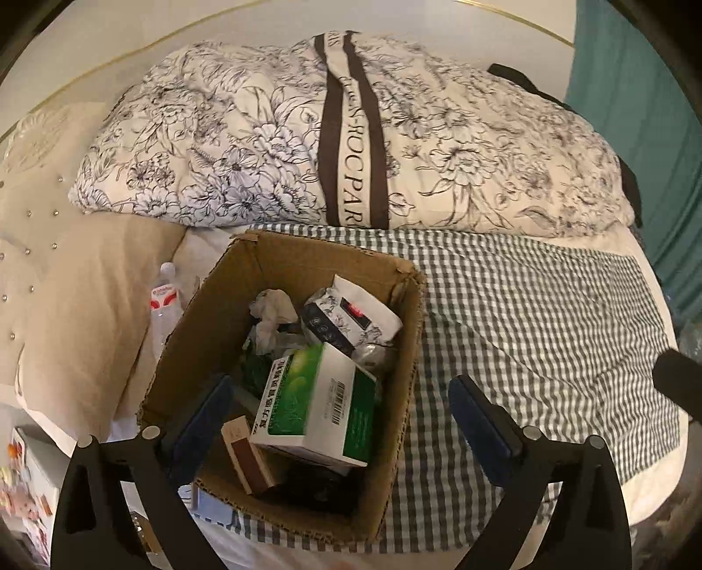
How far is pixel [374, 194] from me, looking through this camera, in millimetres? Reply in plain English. Looking through the camera, pixel [374, 194] is about 443 millimetres away.
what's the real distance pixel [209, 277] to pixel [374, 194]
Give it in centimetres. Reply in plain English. Taking depth into account, pixel [209, 277] and pixel [374, 194] are 31.1 centimetres apart.
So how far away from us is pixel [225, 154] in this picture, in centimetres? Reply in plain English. Pixel [225, 154] is at a depth of 43.2 centimetres.
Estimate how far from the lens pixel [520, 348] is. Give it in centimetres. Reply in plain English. The distance between the lens and pixel [520, 348] is 35.9 centimetres.
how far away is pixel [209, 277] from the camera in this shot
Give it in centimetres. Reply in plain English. Pixel [209, 277] appears at a camera distance of 26.7 centimetres.
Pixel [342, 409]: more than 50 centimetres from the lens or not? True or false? False.
